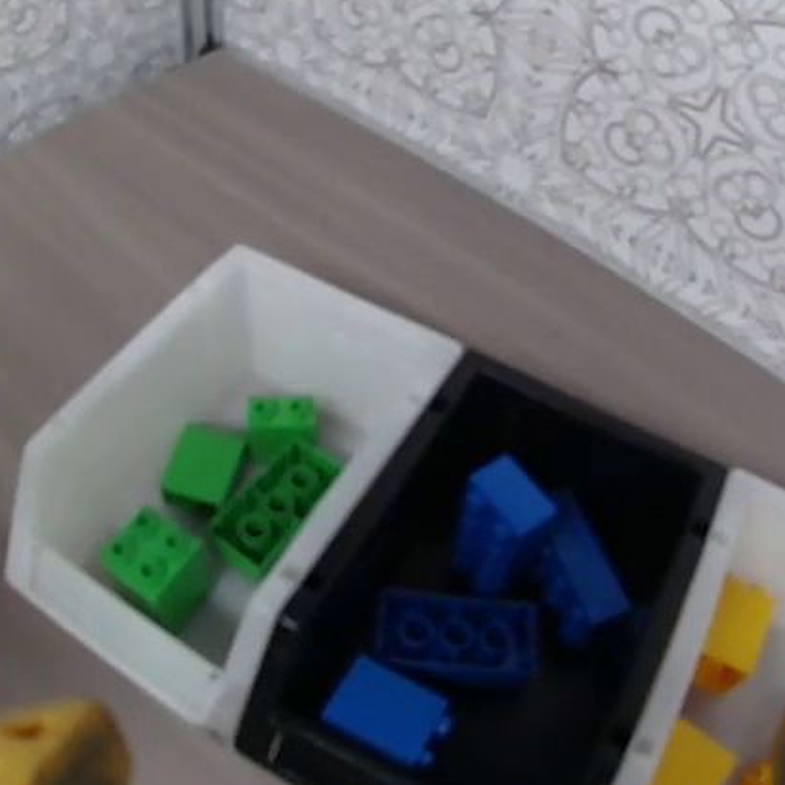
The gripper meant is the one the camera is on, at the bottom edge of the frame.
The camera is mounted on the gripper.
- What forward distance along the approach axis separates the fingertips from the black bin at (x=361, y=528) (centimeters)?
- Something like 16 centimeters.
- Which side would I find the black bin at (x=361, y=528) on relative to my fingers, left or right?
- Looks like left.
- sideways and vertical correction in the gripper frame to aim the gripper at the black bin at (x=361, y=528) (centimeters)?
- It's 4 centimeters left and 9 centimeters down in the gripper's frame.
